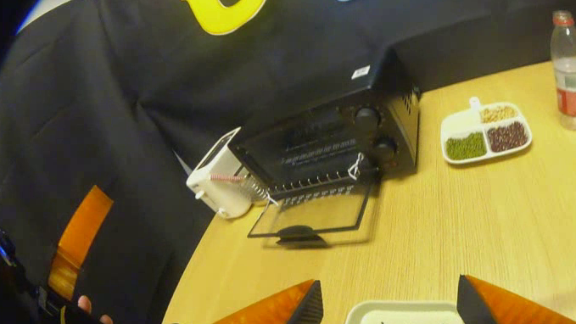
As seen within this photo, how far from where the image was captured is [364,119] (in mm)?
415

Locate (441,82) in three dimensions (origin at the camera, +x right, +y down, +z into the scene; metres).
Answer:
(0.373, -0.239, 0.583)

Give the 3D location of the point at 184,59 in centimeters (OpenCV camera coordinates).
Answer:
(-37.2, -36.7, 80.3)

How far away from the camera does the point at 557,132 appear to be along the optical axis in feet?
0.93

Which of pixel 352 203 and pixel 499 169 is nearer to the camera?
pixel 499 169

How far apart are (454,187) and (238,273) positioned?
18.67 inches

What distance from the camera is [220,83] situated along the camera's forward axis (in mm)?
836

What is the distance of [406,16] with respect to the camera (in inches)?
19.51

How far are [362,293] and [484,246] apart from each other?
182 mm

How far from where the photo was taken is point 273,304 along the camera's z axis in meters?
0.12

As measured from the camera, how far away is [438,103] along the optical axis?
1.913ft

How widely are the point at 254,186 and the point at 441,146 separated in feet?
1.48

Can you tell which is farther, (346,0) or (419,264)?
(346,0)

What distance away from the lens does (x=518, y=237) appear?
230 mm

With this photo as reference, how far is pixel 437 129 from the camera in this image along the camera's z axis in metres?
0.51

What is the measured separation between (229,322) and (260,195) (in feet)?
1.97

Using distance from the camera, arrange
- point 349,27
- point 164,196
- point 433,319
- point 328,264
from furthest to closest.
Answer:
point 164,196 → point 349,27 → point 328,264 → point 433,319

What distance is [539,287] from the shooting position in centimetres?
16.5

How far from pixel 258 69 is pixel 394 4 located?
0.45m

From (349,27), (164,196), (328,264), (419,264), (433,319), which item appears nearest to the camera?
(433,319)

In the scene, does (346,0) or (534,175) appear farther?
(346,0)

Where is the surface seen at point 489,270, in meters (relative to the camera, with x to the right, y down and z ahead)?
(0.223, 0.148, 0.228)

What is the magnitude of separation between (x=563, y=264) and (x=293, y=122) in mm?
485
